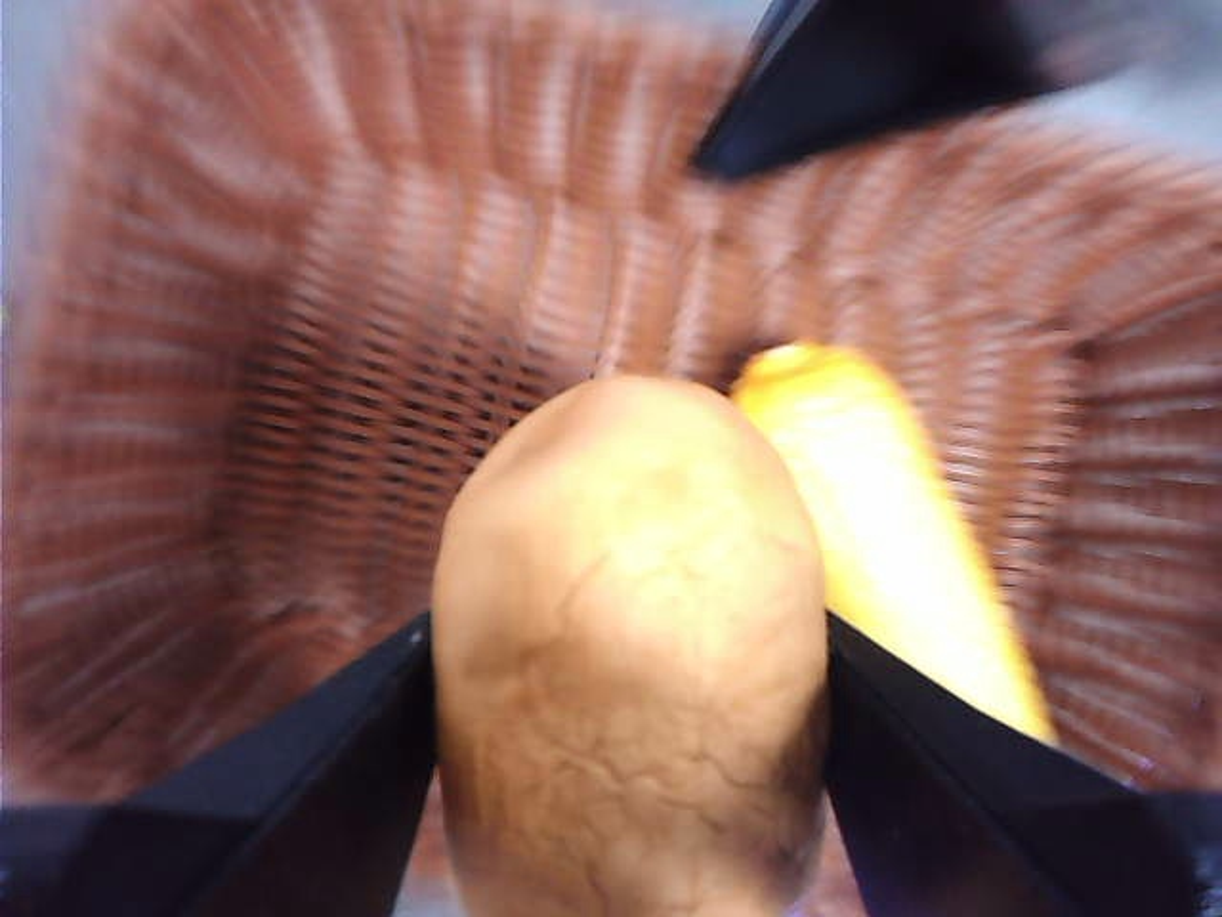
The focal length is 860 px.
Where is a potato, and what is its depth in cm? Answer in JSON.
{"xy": [631, 669], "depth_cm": 9.1}
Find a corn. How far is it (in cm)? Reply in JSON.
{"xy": [890, 535], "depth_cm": 23.5}
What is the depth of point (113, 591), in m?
0.200
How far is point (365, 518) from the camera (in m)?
0.230
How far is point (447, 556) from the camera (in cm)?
10.6
